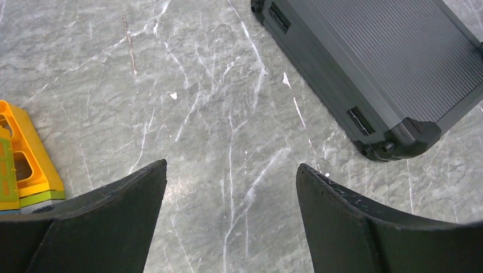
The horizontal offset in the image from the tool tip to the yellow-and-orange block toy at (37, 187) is 0.233 m to the left.
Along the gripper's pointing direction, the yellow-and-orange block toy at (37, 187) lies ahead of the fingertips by 0.052 m.
